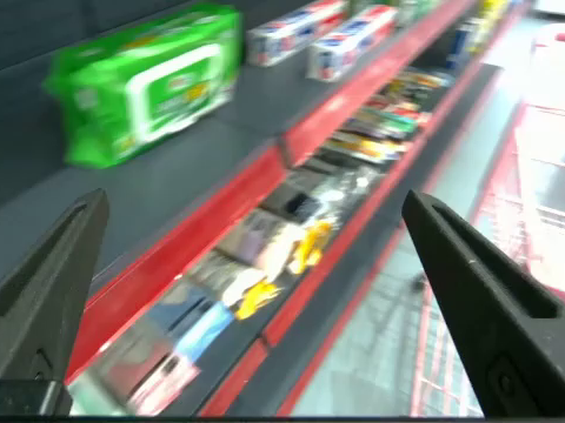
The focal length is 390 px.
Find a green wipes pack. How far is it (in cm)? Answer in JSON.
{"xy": [147, 82], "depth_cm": 35.0}
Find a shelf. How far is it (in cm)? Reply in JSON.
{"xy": [147, 188], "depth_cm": 35.7}
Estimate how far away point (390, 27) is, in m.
0.595
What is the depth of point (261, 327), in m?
0.719
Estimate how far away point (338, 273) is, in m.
1.229
